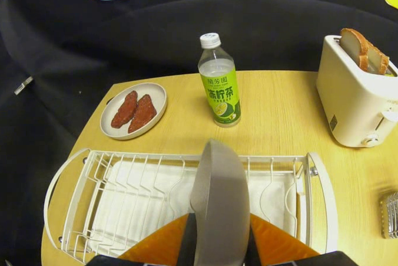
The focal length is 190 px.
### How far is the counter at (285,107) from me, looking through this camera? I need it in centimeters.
40.5

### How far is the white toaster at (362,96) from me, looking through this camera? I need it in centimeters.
22.2

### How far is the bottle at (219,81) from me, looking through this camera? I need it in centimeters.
29.8

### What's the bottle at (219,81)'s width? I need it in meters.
0.056

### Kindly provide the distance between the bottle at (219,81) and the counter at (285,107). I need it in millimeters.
183

